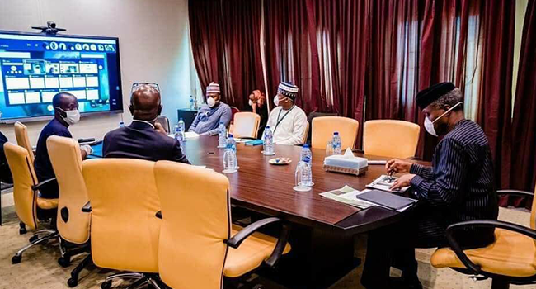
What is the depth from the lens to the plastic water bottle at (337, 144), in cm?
300.2
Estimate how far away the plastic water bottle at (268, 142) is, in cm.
308.9
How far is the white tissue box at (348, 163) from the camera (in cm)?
240.0
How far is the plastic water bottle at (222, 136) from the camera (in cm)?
343.8
